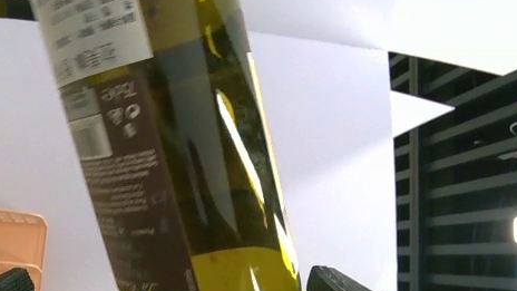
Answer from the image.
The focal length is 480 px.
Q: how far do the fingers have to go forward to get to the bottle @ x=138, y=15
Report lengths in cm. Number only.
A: 5.9
